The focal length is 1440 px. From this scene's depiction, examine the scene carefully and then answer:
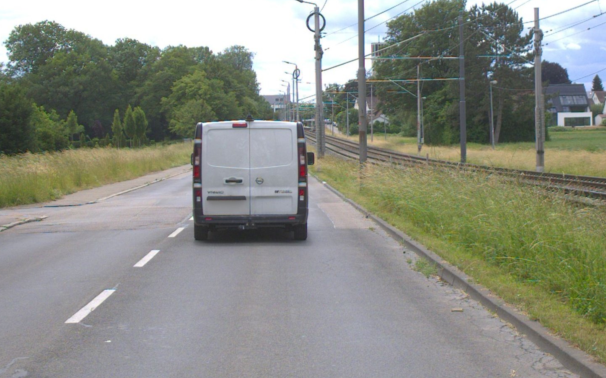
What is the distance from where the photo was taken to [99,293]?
1525 cm

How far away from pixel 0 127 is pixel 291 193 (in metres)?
50.9

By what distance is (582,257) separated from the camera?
13.2 m

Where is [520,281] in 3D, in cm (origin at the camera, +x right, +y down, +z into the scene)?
(223, 94, 1477)

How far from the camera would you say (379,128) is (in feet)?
134

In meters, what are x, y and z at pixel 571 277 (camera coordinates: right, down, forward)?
(2.42, 0.79, 12.98)

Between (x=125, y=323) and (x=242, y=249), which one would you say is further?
(x=242, y=249)

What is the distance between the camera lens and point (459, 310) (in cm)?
1364

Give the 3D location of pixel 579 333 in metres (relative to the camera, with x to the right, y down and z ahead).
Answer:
(2.07, 1.07, 10.78)

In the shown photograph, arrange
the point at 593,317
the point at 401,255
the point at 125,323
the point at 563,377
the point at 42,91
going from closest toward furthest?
the point at 563,377 < the point at 593,317 < the point at 125,323 < the point at 401,255 < the point at 42,91

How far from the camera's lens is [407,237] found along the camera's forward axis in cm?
2375

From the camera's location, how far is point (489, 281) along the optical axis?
15.2 meters

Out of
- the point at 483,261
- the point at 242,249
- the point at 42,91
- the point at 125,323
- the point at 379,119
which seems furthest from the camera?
the point at 42,91

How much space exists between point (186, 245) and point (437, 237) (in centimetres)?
392

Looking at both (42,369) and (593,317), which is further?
(593,317)

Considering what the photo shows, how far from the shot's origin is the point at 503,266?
52.1ft

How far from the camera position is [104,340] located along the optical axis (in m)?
11.5

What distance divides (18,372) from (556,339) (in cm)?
400

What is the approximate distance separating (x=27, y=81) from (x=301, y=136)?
5334cm

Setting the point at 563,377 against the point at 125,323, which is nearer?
the point at 563,377

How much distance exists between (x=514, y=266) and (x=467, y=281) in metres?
0.76

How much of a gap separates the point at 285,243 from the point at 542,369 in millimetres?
13079

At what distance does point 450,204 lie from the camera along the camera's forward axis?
1978 centimetres
